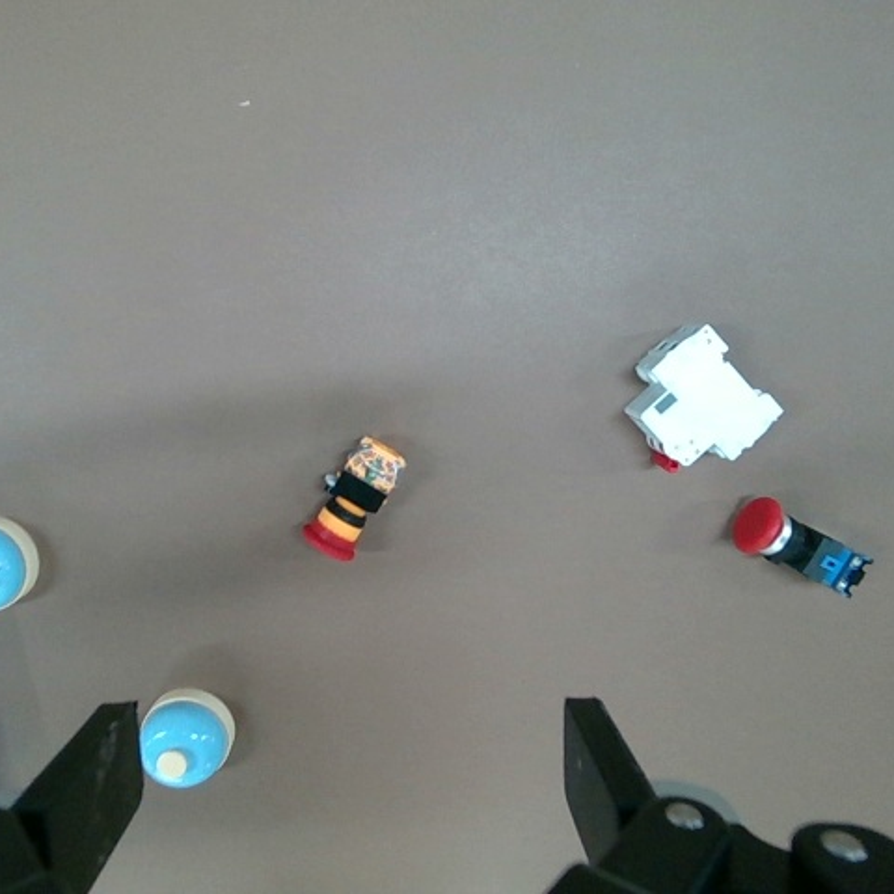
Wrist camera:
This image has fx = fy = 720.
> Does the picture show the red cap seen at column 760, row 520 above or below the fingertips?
The red cap seen at column 760, row 520 appears above the fingertips in the picture.
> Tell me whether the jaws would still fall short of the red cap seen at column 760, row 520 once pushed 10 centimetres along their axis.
Yes.
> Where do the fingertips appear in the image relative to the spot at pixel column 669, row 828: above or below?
In the image, the fingertips are above the spot at pixel column 669, row 828.
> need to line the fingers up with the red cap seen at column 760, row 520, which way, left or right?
That's right.
